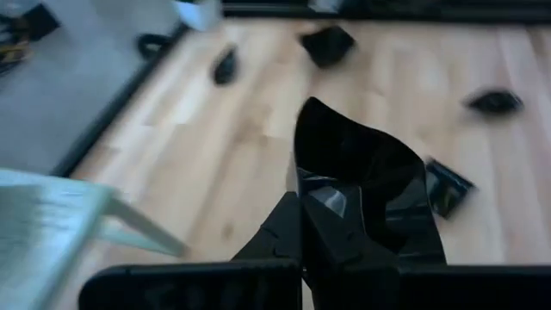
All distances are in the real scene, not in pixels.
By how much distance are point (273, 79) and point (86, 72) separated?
2265 millimetres

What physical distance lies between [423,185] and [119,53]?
261.8 centimetres

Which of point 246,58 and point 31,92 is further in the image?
point 31,92

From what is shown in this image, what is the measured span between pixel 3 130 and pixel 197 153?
2274 mm

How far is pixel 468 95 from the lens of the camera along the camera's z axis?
42.2cm

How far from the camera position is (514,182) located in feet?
1.095

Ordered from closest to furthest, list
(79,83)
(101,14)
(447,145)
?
1. (447,145)
2. (79,83)
3. (101,14)

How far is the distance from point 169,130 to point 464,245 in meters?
0.439

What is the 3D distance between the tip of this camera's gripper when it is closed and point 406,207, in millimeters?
71

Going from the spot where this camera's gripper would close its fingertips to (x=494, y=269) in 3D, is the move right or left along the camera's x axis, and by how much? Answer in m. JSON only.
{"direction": "right", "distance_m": 0.018}

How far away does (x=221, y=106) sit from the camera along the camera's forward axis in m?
0.478

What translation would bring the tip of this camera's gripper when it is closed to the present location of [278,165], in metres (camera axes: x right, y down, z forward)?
(-0.009, -0.008, 0.284)

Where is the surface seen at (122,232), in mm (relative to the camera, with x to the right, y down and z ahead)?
(-204, 99, 364)

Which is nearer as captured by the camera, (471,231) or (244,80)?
(471,231)

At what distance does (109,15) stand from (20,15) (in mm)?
704

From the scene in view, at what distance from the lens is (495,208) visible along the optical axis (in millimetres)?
319

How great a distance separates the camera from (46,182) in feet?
0.754

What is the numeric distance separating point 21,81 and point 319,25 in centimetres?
269.3

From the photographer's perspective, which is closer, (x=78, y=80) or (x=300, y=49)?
(x=300, y=49)

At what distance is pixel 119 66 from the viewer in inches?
83.08

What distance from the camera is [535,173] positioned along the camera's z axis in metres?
0.338

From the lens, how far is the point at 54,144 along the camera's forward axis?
172.0cm

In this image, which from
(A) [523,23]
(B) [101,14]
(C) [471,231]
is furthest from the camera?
(B) [101,14]

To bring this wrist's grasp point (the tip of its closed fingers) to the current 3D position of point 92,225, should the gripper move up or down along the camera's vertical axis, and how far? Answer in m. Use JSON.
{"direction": "down", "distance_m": 0.031}

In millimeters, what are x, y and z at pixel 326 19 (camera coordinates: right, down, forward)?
(103, -293, 587)

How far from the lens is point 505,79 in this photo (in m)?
0.430

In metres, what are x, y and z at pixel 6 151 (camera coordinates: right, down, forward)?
(-1.717, -0.043, 1.748)
